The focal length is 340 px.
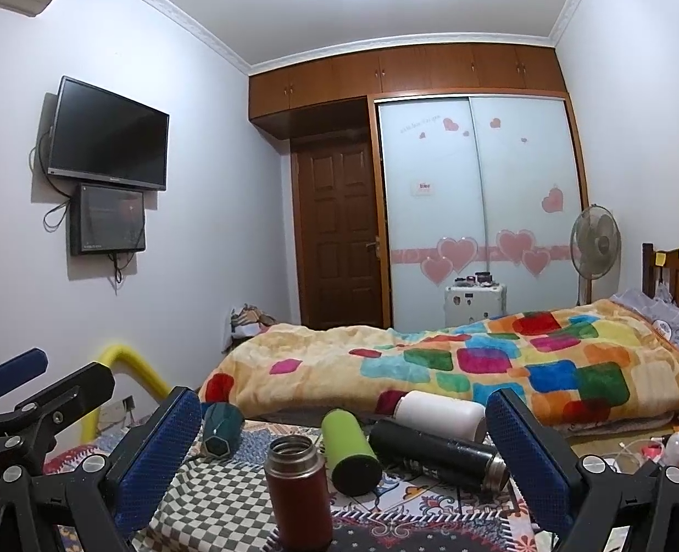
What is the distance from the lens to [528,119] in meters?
2.00

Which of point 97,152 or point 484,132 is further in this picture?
point 484,132

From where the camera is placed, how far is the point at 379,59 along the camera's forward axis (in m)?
2.23

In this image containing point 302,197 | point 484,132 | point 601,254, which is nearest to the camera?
point 601,254

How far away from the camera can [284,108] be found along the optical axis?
246.6cm

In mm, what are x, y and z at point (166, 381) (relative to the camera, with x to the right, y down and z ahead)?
(-910, 540, 1552)

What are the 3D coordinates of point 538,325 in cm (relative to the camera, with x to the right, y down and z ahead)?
(72.9, 17.0, 108.6)

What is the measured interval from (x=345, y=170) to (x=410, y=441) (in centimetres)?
286.9

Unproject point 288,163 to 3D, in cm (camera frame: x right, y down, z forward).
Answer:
(-49.7, -110.0, 315.9)

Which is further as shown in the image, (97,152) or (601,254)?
(601,254)

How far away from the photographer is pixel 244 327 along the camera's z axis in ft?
7.02

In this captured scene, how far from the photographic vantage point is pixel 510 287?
213.6 cm

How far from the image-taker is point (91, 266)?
1.17 m

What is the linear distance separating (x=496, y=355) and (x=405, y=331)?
146.1 centimetres

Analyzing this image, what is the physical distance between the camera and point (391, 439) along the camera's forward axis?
426 millimetres

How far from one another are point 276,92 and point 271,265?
4.863 feet

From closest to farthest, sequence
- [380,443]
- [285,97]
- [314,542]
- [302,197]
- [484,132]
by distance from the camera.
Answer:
1. [314,542]
2. [380,443]
3. [484,132]
4. [285,97]
5. [302,197]

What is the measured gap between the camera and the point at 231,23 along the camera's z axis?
1.78 m

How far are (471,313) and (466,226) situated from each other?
663 mm

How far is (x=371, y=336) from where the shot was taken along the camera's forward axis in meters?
1.29

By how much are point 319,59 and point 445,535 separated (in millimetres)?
2923

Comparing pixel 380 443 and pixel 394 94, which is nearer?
pixel 380 443

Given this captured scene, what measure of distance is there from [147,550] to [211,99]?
2.46 meters
